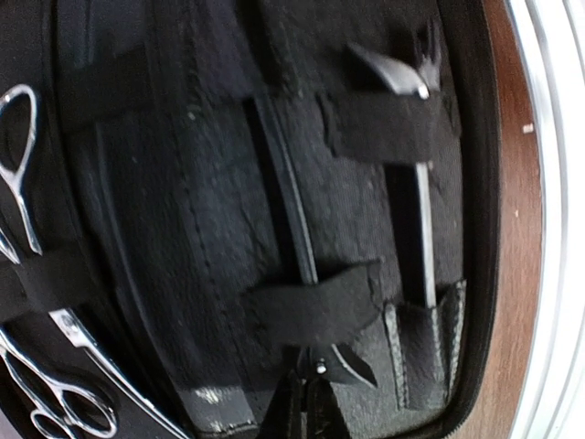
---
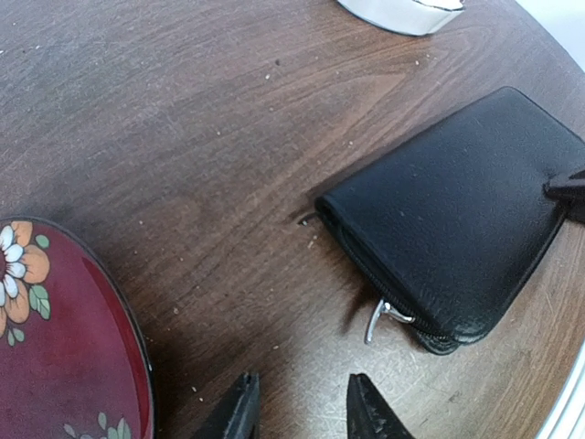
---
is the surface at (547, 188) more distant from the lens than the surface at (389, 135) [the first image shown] Yes
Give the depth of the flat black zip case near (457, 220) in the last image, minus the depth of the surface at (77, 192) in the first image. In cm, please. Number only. 6.7
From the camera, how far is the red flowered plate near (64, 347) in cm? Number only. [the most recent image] 10.9
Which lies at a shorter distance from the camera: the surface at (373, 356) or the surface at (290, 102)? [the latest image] surface at (373, 356)
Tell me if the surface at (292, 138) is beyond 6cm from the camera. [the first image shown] Yes
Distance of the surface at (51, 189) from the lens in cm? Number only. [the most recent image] 13.7
